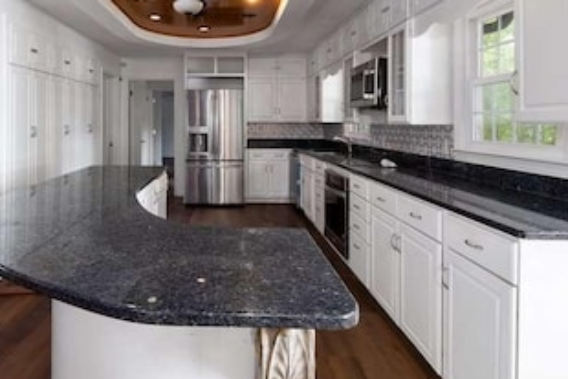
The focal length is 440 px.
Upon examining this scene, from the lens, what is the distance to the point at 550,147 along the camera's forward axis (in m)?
2.30

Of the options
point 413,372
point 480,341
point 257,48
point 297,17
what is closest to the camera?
point 480,341

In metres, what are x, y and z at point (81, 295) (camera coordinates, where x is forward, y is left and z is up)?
(0.94, 0.45, -0.22)

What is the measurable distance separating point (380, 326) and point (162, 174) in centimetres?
181

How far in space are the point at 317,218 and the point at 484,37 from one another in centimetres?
275

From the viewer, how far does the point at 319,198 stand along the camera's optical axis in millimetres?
4855

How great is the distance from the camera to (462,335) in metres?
2.08

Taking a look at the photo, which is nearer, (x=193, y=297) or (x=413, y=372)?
(x=193, y=297)

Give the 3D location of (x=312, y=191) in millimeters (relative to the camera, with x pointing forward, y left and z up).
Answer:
(5250, -273, 22)

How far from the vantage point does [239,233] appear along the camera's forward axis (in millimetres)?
1449

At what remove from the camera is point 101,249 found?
1.26 m

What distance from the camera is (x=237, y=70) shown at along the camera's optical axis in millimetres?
6492

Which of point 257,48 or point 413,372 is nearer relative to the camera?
point 413,372

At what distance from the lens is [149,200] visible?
2760 mm

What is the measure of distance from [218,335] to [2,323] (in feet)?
7.76

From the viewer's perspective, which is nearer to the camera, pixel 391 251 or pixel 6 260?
pixel 6 260

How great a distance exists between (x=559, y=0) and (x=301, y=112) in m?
4.99

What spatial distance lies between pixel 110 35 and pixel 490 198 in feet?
14.6

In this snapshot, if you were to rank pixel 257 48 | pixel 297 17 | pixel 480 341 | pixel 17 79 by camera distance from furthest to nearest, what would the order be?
1. pixel 257 48
2. pixel 297 17
3. pixel 17 79
4. pixel 480 341

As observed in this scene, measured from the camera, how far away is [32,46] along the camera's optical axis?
355 cm

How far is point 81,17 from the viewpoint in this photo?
3983 millimetres

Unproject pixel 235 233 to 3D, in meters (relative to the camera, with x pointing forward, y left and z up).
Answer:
(1.44, 0.17, -0.13)

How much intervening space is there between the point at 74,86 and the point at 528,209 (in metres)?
4.49
